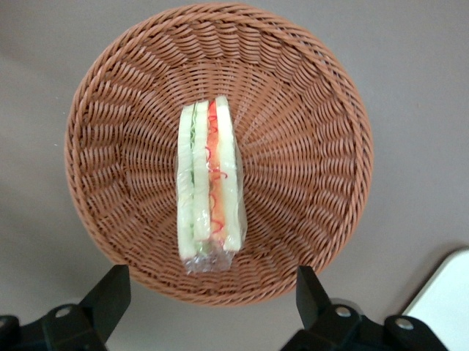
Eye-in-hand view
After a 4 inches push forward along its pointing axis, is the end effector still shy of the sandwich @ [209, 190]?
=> No.
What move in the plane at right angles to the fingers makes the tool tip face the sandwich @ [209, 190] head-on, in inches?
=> 0.4 to the left / 1.3 up
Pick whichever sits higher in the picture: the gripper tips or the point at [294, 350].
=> The gripper tips.
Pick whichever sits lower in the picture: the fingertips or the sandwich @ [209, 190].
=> The fingertips.
